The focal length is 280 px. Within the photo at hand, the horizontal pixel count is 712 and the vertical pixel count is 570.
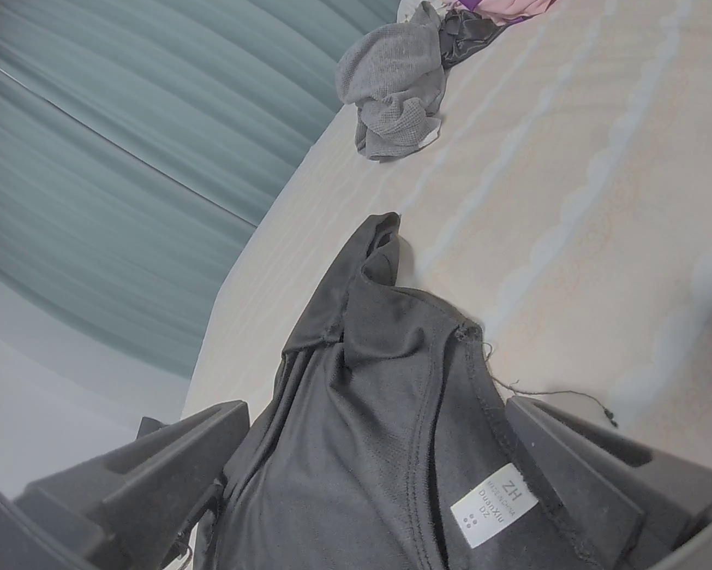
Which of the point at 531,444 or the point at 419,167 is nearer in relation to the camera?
the point at 531,444

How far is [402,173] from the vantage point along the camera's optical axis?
0.972 feet

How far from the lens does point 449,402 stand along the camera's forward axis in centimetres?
13.4

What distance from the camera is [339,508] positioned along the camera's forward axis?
0.15 m

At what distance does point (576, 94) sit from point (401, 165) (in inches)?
7.88

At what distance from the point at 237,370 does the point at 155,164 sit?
1430mm

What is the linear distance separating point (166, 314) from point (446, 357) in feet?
7.37

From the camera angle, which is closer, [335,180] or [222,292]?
[335,180]

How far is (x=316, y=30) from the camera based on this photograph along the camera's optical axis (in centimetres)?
104.3

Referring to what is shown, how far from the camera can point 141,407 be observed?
5.994 feet

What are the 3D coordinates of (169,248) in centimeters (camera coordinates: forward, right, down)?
(157.2, -116.0, -20.9)

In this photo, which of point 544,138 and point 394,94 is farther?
point 394,94

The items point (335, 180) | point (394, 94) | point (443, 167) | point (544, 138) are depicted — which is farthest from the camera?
point (335, 180)

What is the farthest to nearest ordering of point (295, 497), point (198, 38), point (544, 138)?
point (198, 38) > point (295, 497) > point (544, 138)

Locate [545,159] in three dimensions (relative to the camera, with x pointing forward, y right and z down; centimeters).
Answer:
(14.8, 12.1, -7.9)

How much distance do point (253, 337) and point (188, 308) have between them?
1717 mm

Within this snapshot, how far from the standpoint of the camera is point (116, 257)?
1527mm

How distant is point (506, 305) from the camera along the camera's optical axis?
137 millimetres

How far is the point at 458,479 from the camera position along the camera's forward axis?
111 millimetres

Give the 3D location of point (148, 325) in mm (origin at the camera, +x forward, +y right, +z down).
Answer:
(1885, -1583, 329)

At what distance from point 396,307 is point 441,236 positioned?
0.07m

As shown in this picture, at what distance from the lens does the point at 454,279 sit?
0.17 meters

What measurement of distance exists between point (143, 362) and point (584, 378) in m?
2.82
